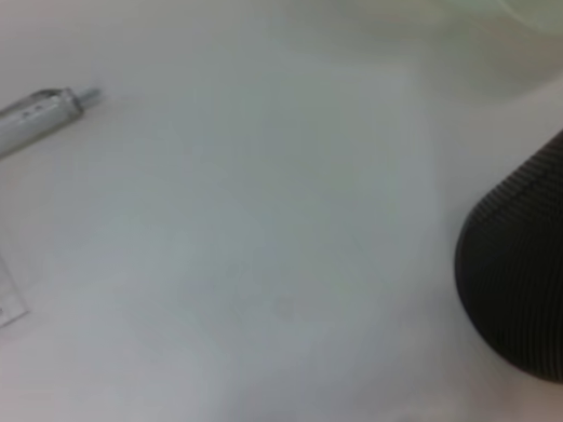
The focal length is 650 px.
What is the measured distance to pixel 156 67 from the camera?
0.850ft

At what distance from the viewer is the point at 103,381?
0.721ft

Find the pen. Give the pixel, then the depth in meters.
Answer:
(13, 126), 0.243 meters

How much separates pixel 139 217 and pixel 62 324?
46 millimetres

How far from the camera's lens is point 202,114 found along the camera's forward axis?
254mm

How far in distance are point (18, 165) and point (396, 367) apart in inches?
6.09

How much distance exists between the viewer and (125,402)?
218mm

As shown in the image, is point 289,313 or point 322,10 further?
point 322,10

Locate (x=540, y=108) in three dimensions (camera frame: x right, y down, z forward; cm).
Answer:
(10.5, -4.2, 26.8)

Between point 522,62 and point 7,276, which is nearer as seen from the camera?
point 7,276

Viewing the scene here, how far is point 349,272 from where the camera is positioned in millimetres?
239

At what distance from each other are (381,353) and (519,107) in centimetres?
11.6

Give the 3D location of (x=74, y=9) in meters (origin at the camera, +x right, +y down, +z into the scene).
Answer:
(-0.084, -0.081, 0.264)

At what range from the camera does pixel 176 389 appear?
8.70 inches

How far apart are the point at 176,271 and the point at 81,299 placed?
1.33 inches

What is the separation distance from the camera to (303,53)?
0.267m

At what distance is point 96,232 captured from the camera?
0.236 metres
